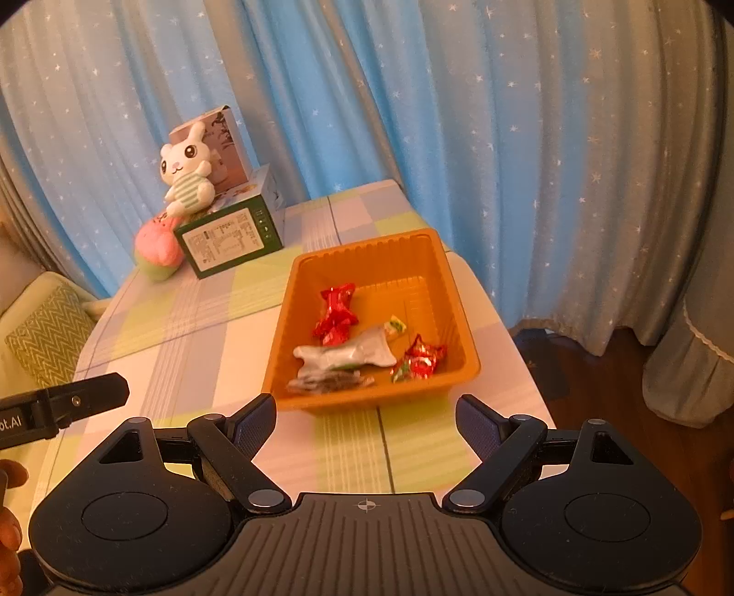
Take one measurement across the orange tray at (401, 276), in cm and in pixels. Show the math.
Physical size ≈ 21.4 cm
Edges: (273, 341), (461, 305)
Size in the image = √((461 − 273)² + (341 − 305)²) = 191 px
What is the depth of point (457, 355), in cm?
33.6
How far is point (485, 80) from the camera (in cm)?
63.9
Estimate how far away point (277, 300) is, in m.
0.56
